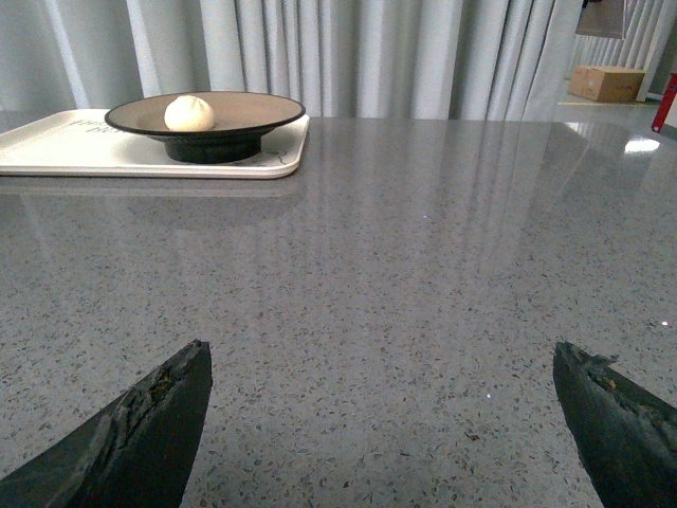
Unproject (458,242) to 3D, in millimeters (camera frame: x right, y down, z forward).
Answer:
(93, -13, 328)

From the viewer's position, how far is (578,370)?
9.0 centimetres

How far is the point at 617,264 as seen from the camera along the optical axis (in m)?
0.304

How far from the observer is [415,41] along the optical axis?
66.6 centimetres

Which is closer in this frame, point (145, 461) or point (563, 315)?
point (145, 461)

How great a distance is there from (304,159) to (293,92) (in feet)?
0.802

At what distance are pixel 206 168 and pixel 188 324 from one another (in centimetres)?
23.6

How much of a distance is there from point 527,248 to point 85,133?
590 mm

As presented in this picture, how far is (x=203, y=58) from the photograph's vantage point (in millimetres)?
666

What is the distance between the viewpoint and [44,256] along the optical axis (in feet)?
0.986

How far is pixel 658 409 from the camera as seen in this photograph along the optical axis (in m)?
0.075

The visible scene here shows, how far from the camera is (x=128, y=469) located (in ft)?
0.227

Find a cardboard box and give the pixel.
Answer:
(606, 84)

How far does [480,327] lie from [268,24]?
0.573 meters

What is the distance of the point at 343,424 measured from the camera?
18.0 cm

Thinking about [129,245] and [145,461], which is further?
[129,245]

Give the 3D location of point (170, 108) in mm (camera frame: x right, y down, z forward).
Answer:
(-192, -172, 478)

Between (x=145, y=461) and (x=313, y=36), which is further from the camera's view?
(x=313, y=36)
